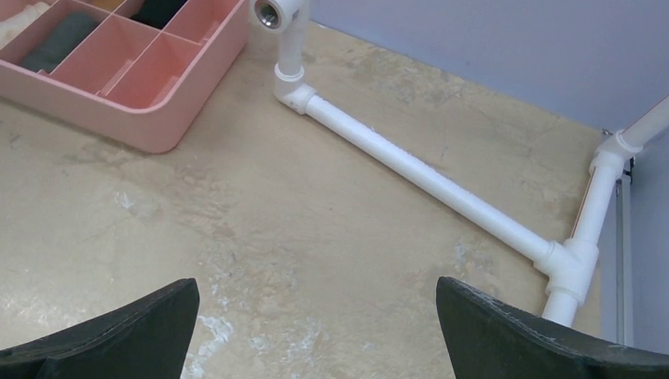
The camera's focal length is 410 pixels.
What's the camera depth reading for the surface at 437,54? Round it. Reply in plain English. As far as I can tell, the surface at 437,54 is 22 in from the camera.
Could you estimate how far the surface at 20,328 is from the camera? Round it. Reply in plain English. The surface at 20,328 has a depth from the camera of 13 in.
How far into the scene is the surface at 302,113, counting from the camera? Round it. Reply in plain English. Measured from the camera, the surface at 302,113 is 19 in away.
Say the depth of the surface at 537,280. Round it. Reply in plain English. The estimated depth of the surface at 537,280 from the camera is 17 in.
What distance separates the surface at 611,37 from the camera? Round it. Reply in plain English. As far as I can tell, the surface at 611,37 is 18 in from the camera.
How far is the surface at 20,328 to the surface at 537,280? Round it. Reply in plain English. Going straight from the surface at 20,328 to the surface at 537,280 covers 19 in.
